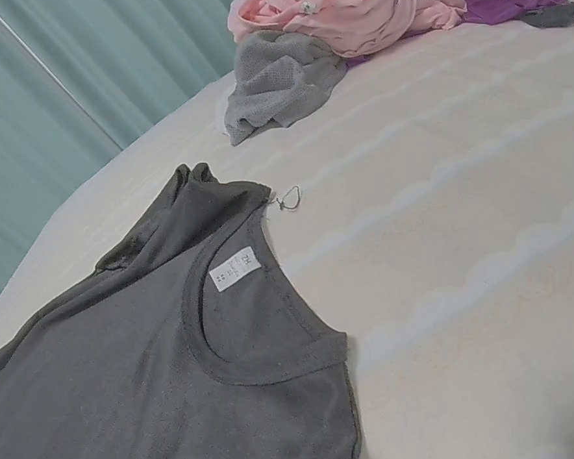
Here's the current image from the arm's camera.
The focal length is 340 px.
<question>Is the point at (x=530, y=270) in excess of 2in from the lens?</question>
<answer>yes</answer>
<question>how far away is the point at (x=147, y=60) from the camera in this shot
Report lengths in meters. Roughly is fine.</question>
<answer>about 1.39m</answer>
